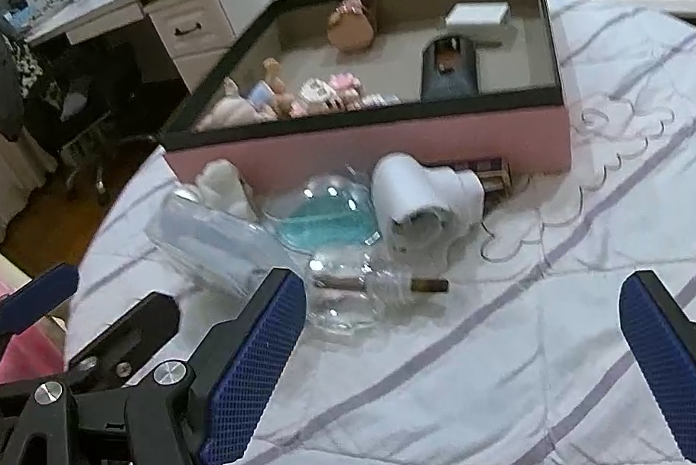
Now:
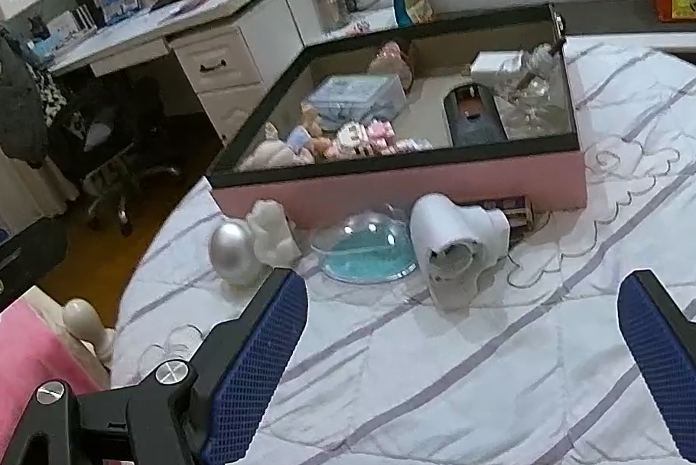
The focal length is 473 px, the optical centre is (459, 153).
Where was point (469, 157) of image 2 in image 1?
[441, 112]
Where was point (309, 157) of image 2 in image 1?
[271, 114]
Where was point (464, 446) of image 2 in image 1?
[430, 445]
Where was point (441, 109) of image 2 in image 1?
[417, 63]
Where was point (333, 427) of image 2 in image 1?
[285, 418]
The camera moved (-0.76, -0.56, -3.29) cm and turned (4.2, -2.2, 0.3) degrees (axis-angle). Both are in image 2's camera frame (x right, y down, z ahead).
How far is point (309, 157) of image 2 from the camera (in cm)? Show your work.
In image 1: (271, 114)
Lens distortion: too large to triangulate
Depth by eye ≈ 39.1 cm
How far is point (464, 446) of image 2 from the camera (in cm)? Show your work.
In image 1: (430, 445)
Lens distortion: too large to triangulate
Depth by eye ≈ 19.2 cm
